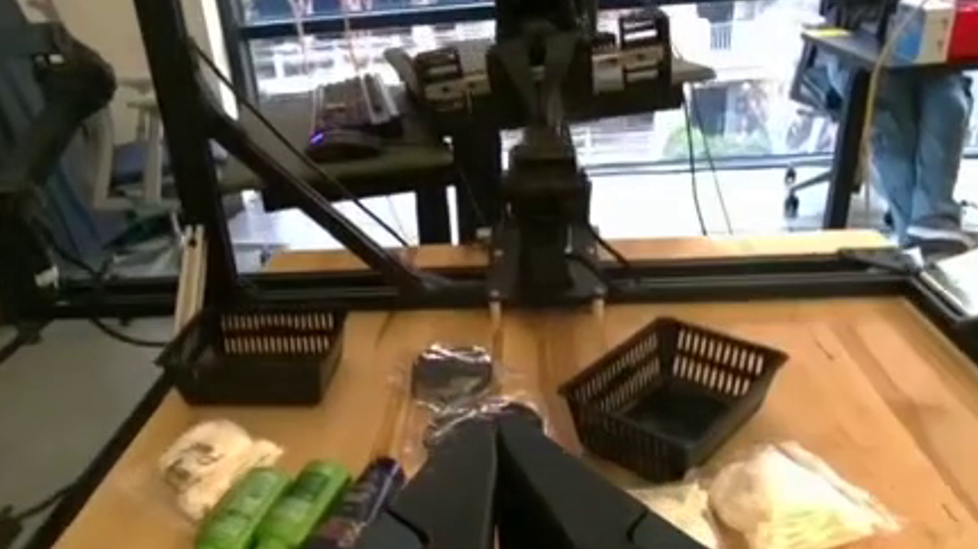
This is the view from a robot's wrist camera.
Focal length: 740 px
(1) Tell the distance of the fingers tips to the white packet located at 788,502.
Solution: Approximately 17.1 inches
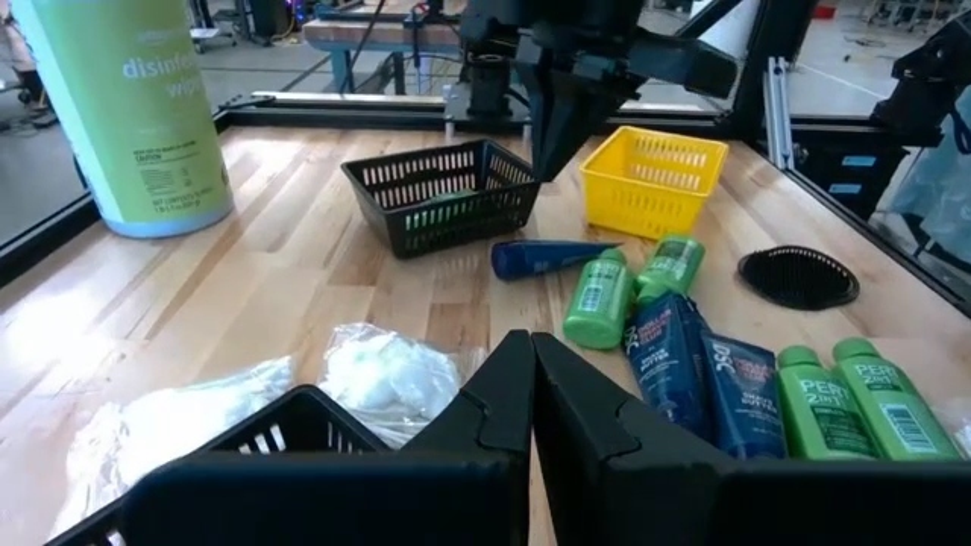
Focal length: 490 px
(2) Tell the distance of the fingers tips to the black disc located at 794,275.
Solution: Approximately 14.7 inches
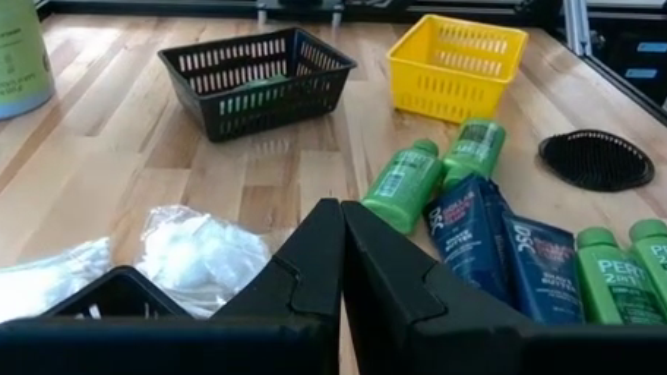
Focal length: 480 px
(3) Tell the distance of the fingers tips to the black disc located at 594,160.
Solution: Approximately 14.7 inches
